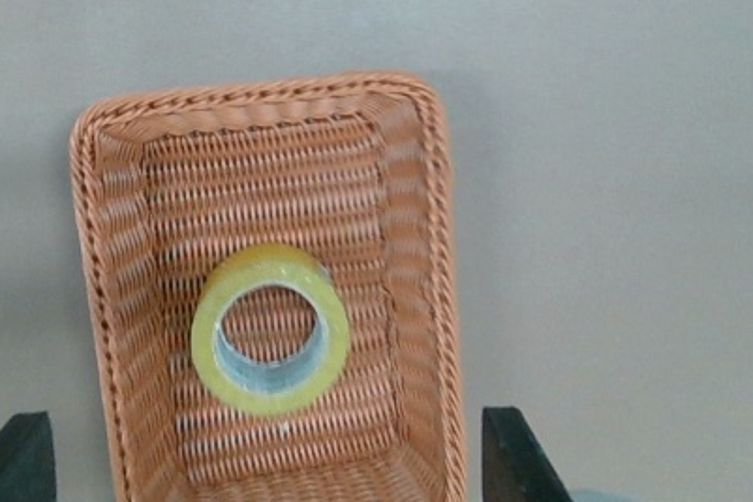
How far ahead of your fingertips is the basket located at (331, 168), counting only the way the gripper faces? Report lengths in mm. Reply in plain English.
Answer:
To be level with the basket located at (331, 168), the gripper must still advance 375 mm.
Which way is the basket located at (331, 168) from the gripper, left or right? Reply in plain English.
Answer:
Compared with the jaws, the basket located at (331, 168) is off to the right.
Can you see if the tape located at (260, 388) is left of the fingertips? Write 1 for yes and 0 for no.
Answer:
1
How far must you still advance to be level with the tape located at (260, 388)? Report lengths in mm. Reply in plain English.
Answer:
Ignoring sideways offset, the tape located at (260, 388) is ahead of the fingertips along the tool axis by 357 mm.
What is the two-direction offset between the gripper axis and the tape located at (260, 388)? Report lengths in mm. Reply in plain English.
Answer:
To line the gripper up with the tape located at (260, 388) in its own frame, it should move 27 mm to the left and 153 mm down.
